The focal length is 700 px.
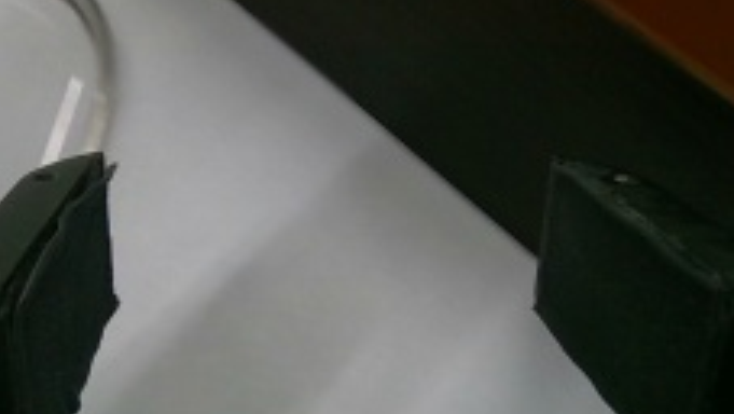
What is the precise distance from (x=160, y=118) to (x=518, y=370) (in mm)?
91

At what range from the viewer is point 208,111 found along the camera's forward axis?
15.4 cm

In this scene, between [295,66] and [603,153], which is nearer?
[603,153]

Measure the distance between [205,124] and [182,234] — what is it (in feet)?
0.087

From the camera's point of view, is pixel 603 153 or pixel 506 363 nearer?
pixel 603 153

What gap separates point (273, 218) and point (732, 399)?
0.307ft

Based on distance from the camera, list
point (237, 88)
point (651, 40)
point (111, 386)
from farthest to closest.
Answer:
point (237, 88)
point (111, 386)
point (651, 40)

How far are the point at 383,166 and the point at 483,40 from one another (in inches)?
1.75

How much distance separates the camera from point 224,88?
0.157 metres

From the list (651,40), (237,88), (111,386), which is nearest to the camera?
(651,40)

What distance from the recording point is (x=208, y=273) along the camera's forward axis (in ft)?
0.458

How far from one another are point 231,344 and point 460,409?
4.5 centimetres

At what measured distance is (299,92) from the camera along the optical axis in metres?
0.160

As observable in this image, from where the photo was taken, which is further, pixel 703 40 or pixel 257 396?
pixel 703 40

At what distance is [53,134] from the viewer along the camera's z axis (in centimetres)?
14.5

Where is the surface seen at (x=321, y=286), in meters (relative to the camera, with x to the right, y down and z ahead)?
(-0.010, 0.016, 0.144)

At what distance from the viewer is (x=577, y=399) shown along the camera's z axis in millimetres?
145

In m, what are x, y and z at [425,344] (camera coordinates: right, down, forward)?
(0.011, 0.027, 0.143)

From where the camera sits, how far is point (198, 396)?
0.130 meters

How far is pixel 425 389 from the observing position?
0.140 metres

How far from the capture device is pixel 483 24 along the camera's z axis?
0.118 m

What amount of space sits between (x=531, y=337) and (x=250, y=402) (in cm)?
5.8

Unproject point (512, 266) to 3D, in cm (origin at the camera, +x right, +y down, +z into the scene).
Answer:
(3.0, 1.2, 15.4)
